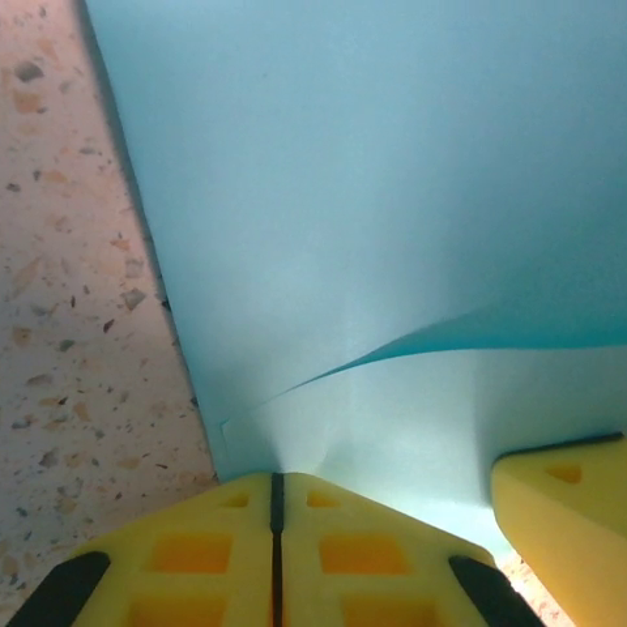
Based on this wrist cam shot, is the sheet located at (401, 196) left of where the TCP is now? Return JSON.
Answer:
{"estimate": false}
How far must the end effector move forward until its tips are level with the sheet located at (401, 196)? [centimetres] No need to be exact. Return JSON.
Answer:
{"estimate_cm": 2}
